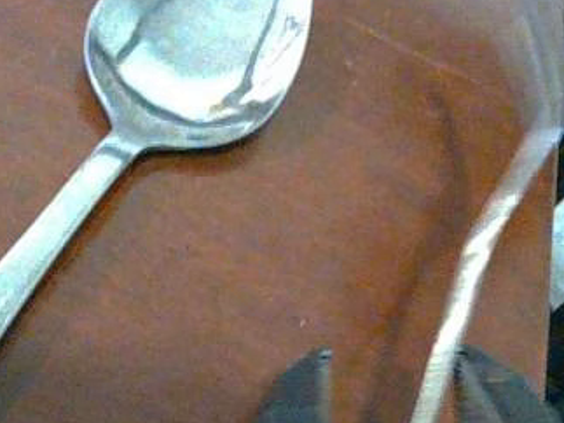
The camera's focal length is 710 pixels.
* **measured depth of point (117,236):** 5 in
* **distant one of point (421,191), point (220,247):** point (421,191)
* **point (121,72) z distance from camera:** 5 in
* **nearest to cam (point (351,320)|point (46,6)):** point (351,320)
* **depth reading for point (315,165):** 6 in
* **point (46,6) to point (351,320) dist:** 4 in
